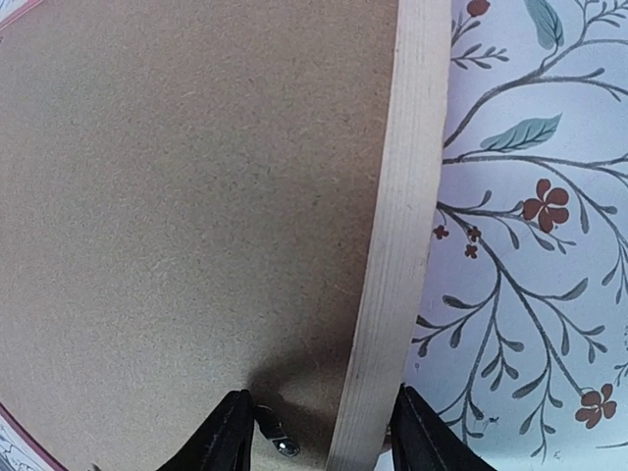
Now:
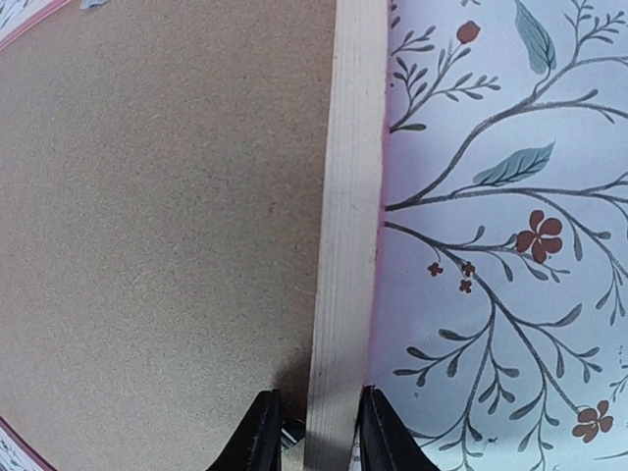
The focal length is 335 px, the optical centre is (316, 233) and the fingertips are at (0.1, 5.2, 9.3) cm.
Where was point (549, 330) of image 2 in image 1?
[554, 303]
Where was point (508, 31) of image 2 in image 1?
[517, 8]
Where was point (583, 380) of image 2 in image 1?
[588, 359]
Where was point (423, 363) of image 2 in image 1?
[426, 331]
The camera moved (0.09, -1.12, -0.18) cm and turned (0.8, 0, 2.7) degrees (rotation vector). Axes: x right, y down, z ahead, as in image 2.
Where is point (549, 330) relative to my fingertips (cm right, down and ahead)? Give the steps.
Match in image 1: (554, 303)
Lens distortion: too large to triangulate
Estimated depth ≈ 8.4 cm
Right of the camera ≈ 7.3 cm
Down from the camera ≈ 3.0 cm
Offset = (right, down, depth) − fingertips = (7.3, 3.0, 8.4) − (0.1, 5.2, 9.3) = (7.2, -2.2, -0.9) cm
Is that point where the fingertips would close? no
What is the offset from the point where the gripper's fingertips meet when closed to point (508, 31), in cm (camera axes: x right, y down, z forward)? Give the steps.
Match in image 1: (517, 8)
Lens distortion: too large to triangulate
Estimated depth ≈ 8.3 cm
Right of the camera ≈ 6.3 cm
Down from the camera ≈ -6.6 cm
Offset = (right, down, depth) − fingertips = (6.3, -6.6, 8.3) − (0.1, 5.2, 9.3) = (6.2, -11.8, -1.0) cm
Is that point where the fingertips would close? no
